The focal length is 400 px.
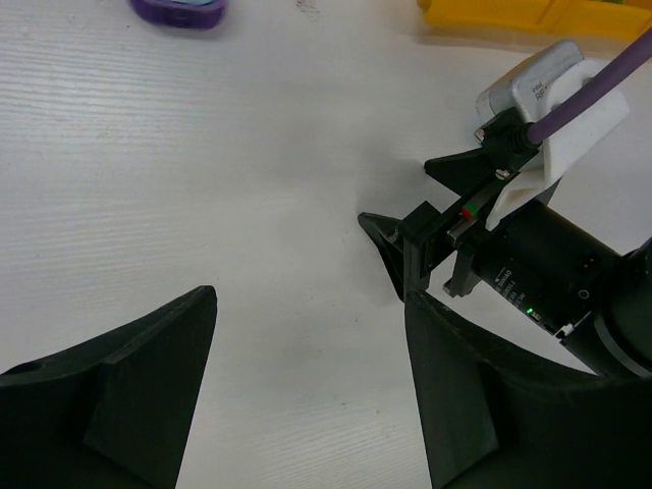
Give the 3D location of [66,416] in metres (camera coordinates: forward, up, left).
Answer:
(0.065, -0.027, 0.042)

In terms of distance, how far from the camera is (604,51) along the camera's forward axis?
0.394 metres

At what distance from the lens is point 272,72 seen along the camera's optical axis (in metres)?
0.285

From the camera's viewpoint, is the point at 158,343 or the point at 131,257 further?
the point at 131,257

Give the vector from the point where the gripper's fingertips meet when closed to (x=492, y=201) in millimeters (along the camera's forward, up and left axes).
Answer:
(52, 42, -92)

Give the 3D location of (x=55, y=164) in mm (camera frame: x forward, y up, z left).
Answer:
(245, 54, 166)

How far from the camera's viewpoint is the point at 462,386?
0.285 ft

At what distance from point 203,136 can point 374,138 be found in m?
0.132

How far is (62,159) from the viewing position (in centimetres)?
24.6

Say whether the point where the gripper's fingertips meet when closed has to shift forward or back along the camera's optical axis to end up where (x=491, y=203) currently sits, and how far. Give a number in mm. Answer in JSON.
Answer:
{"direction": "forward", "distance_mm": 52}

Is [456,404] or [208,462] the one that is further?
[208,462]

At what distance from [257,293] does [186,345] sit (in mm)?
179

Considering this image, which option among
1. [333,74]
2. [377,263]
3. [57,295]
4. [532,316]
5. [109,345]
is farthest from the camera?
[377,263]

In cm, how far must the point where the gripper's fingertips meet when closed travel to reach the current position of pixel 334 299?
17.5

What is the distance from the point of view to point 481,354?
0.085m

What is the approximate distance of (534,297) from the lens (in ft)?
0.680

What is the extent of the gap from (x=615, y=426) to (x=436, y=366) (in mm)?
61

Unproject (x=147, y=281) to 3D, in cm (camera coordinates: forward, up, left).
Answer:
(27.1, -2.1, 12.0)

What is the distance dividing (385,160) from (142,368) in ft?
0.886

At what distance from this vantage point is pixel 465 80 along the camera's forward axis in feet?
1.120

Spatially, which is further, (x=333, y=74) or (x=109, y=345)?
(x=333, y=74)

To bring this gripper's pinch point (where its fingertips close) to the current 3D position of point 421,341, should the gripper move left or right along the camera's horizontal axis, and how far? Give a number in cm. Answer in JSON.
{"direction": "right", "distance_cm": 3.6}

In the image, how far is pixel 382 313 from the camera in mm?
339

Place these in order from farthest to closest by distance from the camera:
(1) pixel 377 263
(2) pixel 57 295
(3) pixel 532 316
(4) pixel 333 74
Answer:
(1) pixel 377 263
(4) pixel 333 74
(2) pixel 57 295
(3) pixel 532 316

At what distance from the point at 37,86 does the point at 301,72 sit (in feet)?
0.553

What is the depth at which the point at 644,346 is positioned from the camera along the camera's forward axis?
0.541ft

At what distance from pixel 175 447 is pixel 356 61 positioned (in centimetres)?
28.8
